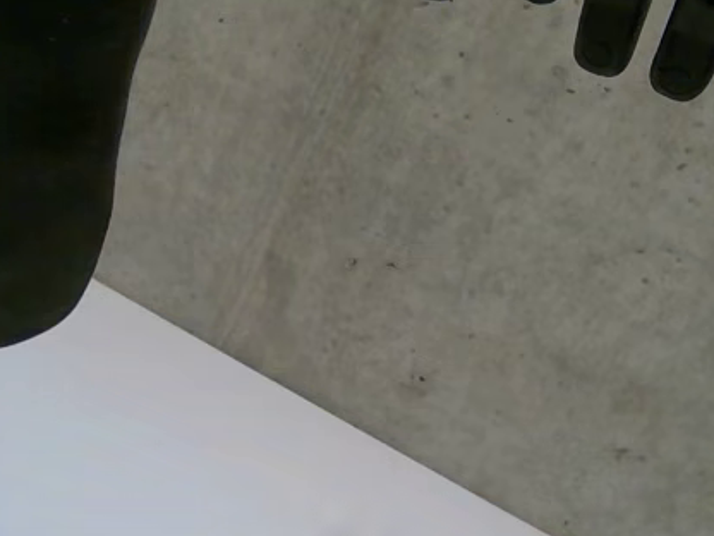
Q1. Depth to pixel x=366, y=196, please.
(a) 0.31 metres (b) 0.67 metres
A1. b

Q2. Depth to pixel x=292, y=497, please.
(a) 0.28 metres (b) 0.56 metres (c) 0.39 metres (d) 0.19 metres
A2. b

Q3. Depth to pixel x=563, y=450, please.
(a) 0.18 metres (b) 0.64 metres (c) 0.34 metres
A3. b

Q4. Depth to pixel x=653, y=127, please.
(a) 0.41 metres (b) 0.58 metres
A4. b

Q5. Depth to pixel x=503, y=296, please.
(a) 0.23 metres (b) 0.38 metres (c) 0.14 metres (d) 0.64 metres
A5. d

